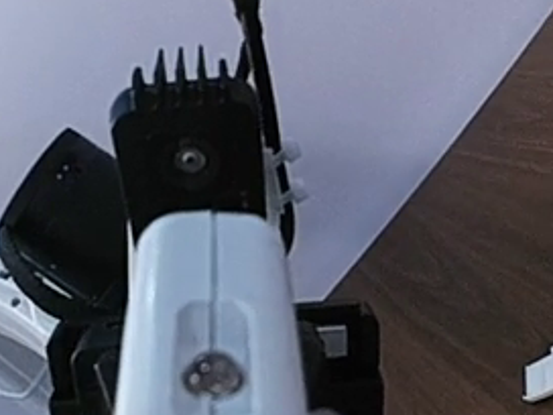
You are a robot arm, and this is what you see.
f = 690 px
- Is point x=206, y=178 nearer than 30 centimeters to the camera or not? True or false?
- true
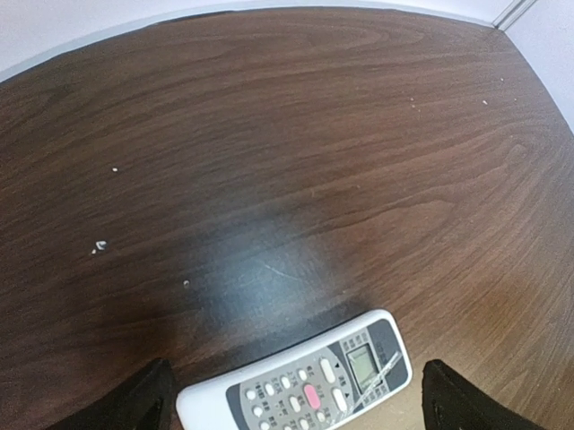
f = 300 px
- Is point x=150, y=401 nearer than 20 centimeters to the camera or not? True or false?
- true
